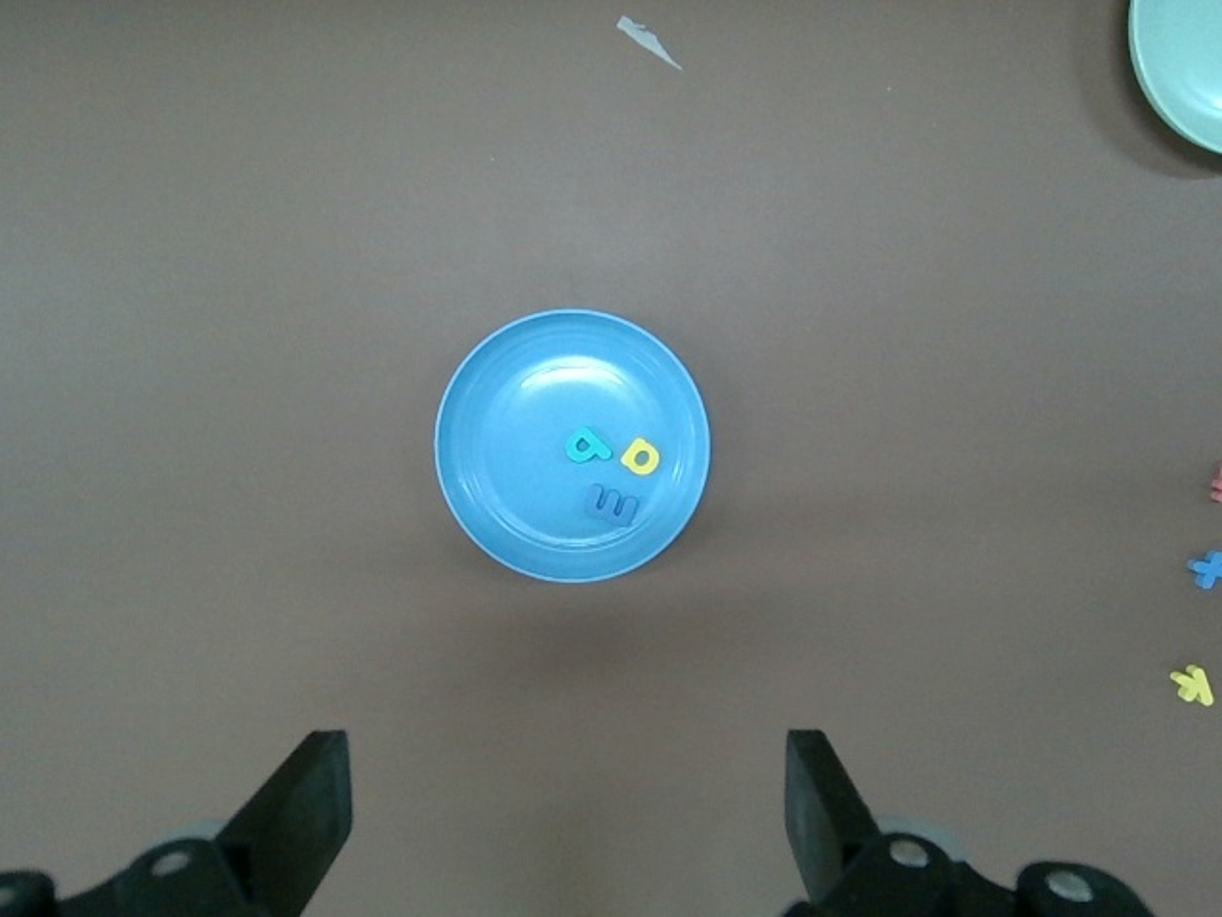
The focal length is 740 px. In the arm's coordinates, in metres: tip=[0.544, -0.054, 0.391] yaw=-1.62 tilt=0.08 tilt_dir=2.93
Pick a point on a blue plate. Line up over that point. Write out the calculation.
Blue plate: pixel (575, 447)
Spot straight below the gripper: (610, 463)
Error right in the image ≈ -0.026 m
Error up in the image ≈ 0.013 m
Image right, in the arm's axes = (cos(yaw), sin(yaw)) = (cos(-1.62), sin(-1.62)) = (-0.049, -0.999)
Image up, in the arm's axes = (-sin(yaw), cos(yaw)) = (0.999, -0.049)
Move = error right * image right + error up * image up = -0.026 * (-0.049, -0.999) + 0.013 * (0.999, -0.049) = (0.014, 0.025) m
Target = tip + move = (0.544, -0.054) + (0.014, 0.025) = (0.558, -0.029) m
Length of the move = sqrt(0.014^2 + 0.025^2) = 0.029 m
Lined up already (within 0.02 m)? 0.029 >= 0.02, so no
